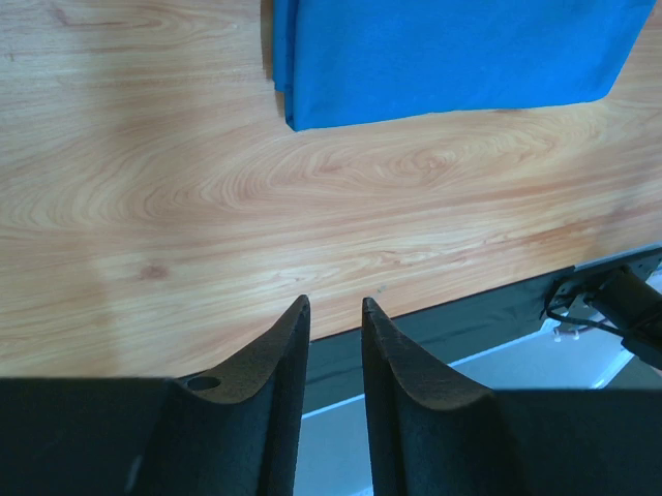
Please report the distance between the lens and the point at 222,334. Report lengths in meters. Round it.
Roughly 0.31 meters.

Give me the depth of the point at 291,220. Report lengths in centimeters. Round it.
Roughly 27 centimeters.

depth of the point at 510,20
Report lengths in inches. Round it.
Roughly 8 inches.

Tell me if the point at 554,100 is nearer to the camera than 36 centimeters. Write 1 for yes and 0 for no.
1

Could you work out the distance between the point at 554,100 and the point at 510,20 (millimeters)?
Roughly 77 millimeters.

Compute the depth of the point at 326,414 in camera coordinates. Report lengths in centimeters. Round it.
Roughly 45 centimeters.

